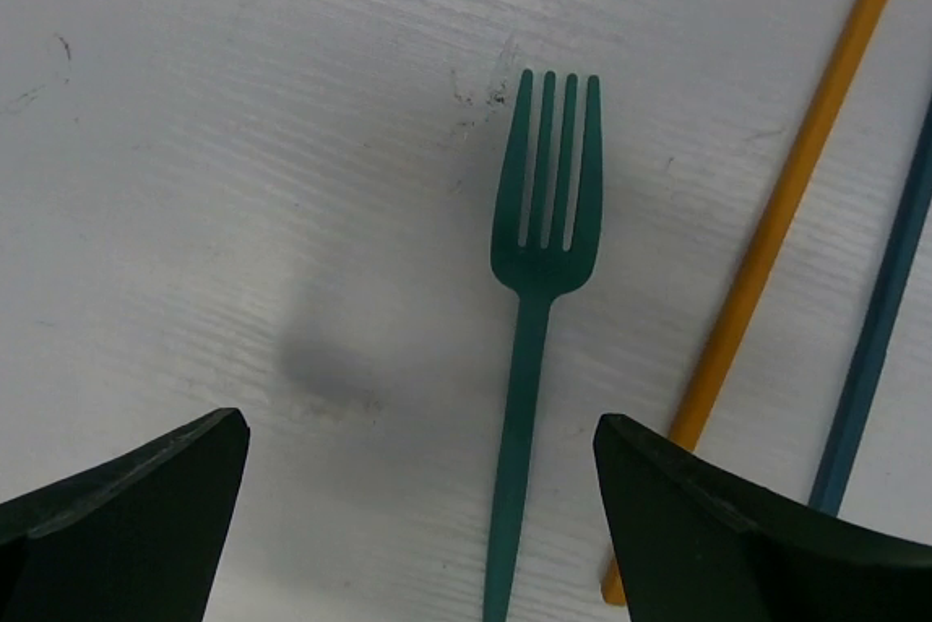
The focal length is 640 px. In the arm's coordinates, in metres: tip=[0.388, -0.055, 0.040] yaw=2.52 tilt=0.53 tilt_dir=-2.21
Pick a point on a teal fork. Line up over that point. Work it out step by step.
Teal fork: pixel (523, 393)
Spot straight below the gripper: (422, 390)
Error right in the picture ≈ 0.027 m
Error up in the picture ≈ 0.001 m
Picture right, in the arm's axes = (cos(yaw), sin(yaw)) = (cos(2.52), sin(2.52)) = (-0.813, 0.582)
Picture up, in the arm's axes = (-sin(yaw), cos(yaw)) = (-0.582, -0.813)
Move = error right × picture right + error up × picture up = 0.027 × (-0.813, 0.582) + 0.001 × (-0.582, -0.813) = (-0.023, 0.015) m
New position = tip + move = (0.388, -0.055) + (-0.023, 0.015) = (0.365, -0.040) m
Length of the move = √((-0.023)² + 0.015²) = 0.027 m
Lined up to begin with (within 0.02 m)? 0.027 ≥ 0.02, so no
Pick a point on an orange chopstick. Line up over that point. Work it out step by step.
Orange chopstick: pixel (775, 229)
Spot straight below the gripper: (422, 390)
Error right in the picture ≈ 0.083 m
Error up in the picture ≈ 0.044 m
Picture right, in the arm's axes = (cos(yaw), sin(yaw)) = (cos(2.52), sin(2.52)) = (-0.813, 0.582)
Picture up, in the arm's axes = (-sin(yaw), cos(yaw)) = (-0.582, -0.813)
Move = error right × picture right + error up × picture up = 0.083 × (-0.813, 0.582) + 0.044 × (-0.582, -0.813) = (-0.093, 0.013) m
New position = tip + move = (0.388, -0.055) + (-0.093, 0.013) = (0.295, -0.042) m
Length of the move = √((-0.093)² + 0.013²) = 0.094 m
Lined up to begin with (within 0.02 m)? 0.094 ≥ 0.02, so no
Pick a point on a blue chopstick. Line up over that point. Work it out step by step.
Blue chopstick: pixel (897, 263)
Spot straight below the gripper: (422, 390)
Error right in the picture ≈ 0.113 m
Error up in the picture ≈ 0.036 m
Picture right, in the arm's axes = (cos(yaw), sin(yaw)) = (cos(2.52), sin(2.52)) = (-0.813, 0.582)
Picture up, in the arm's axes = (-sin(yaw), cos(yaw)) = (-0.582, -0.813)
Move = error right × picture right + error up × picture up = 0.113 × (-0.813, 0.582) + 0.036 × (-0.582, -0.813) = (-0.113, 0.036) m
New position = tip + move = (0.388, -0.055) + (-0.113, 0.036) = (0.275, -0.019) m
Length of the move = √((-0.113)² + 0.036²) = 0.119 m
Lined up to begin with (within 0.02 m)? 0.119 ≥ 0.02, so no
